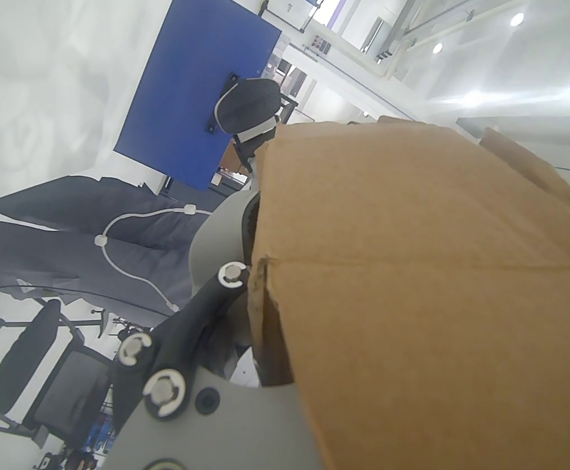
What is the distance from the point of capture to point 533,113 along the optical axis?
163.19 inches

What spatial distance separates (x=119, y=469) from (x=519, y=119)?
6279mm

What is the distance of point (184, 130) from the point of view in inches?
22.40

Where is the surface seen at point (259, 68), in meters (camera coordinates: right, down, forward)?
(-0.055, -0.374, 0.568)

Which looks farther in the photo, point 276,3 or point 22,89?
point 276,3

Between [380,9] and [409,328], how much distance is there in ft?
24.953

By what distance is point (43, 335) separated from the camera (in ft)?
3.767

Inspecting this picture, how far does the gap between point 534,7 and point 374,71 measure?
2771 millimetres

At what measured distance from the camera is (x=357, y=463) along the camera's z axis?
53mm

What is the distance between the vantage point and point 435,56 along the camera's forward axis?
17.429ft

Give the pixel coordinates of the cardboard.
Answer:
(422, 286)

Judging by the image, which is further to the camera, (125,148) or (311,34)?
(311,34)

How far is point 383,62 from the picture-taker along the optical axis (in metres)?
5.805

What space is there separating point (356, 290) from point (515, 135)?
6247mm

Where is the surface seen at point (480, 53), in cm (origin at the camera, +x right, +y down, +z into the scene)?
(350.1, -321.8, 450.3)

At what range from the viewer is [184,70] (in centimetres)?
52.3

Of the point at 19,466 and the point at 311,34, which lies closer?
the point at 19,466

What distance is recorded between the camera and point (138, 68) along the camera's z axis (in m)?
0.406
